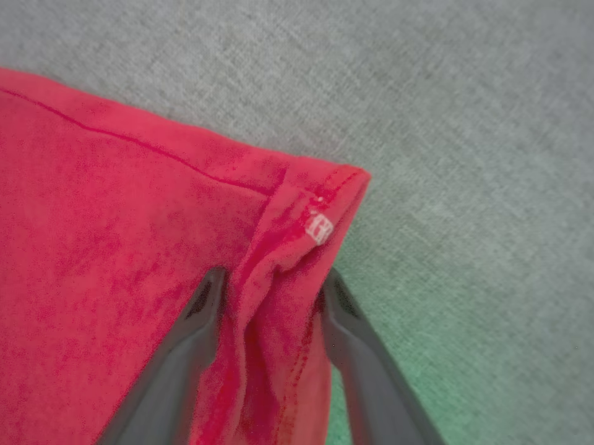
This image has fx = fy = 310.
What distance separates the point at (448, 198) from the camera?
About 98 millimetres.
Tell me the distance from the viewpoint to the point at (359, 97).
About 94 millimetres.
Does the point at (341, 73) fall at a range of less than 50 millimetres from the camera? Yes or no?
No.
What depth would a depth sensor at the camera report for the point at (547, 60)?
About 104 millimetres.
What distance is there between the point at (241, 117) and the point at (563, 254)?
About 110 millimetres.
How far apart, point to point, are the point at (448, 198) and the point at (359, 97)?
About 41 millimetres.
What is the distance between the point at (341, 73) and the point at (547, 60), measured point to point?
About 69 millimetres.
